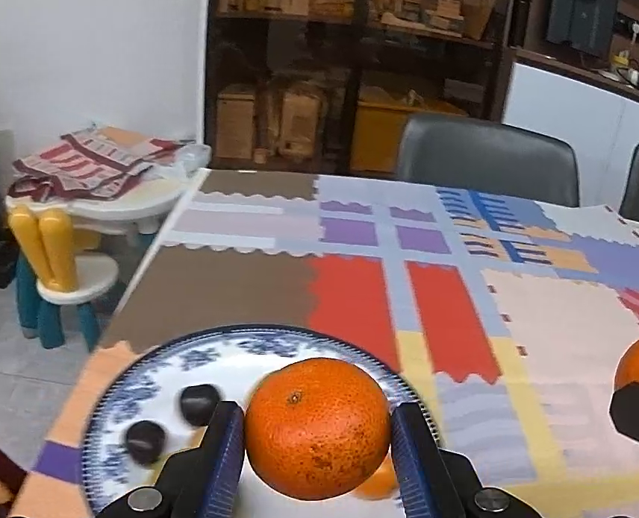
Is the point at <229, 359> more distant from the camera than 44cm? nope
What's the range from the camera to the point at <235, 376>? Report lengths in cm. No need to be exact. 31cm
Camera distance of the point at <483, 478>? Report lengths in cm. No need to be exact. 25cm
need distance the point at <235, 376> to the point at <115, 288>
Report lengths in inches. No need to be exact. 49in
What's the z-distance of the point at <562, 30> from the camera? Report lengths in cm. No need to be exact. 130cm
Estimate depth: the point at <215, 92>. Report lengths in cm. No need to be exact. 125cm
